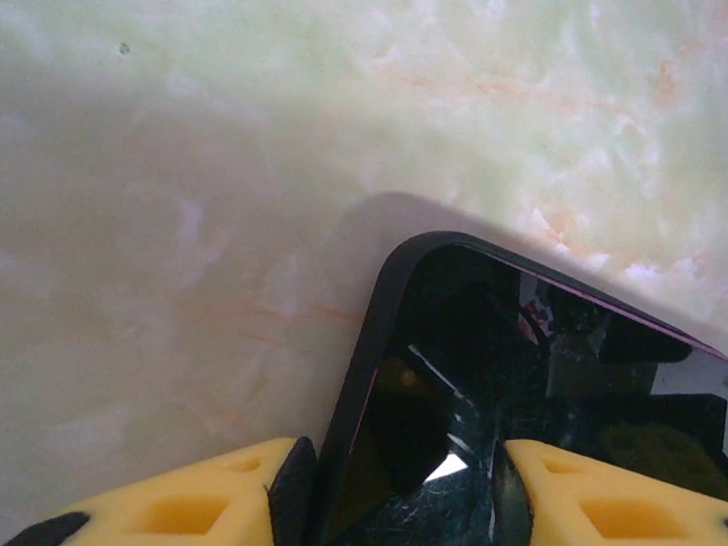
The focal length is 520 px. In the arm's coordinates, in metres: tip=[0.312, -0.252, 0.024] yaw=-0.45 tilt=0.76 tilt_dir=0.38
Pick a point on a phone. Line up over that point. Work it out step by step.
Phone: pixel (483, 350)
Spot straight below the gripper: (403, 432)
Offset right in the image: about 0.018 m
Offset up in the image: about 0.014 m
Image right, in the arm's axes = (cos(yaw), sin(yaw)) = (cos(-0.45), sin(-0.45)) = (0.900, -0.435)
Image up, in the arm's axes = (-sin(yaw), cos(yaw)) = (0.435, 0.900)
Move = offset right * image right + offset up * image up = 0.018 * (0.900, -0.435) + 0.014 * (0.435, 0.900) = (0.022, 0.005) m
Goal = tip + move = (0.312, -0.252) + (0.022, 0.005) = (0.334, -0.247) m
Length of the move = sqrt(0.022^2 + 0.005^2) = 0.023 m
Lined up to begin with (within 0.02 m)? 0.023 >= 0.02, so no
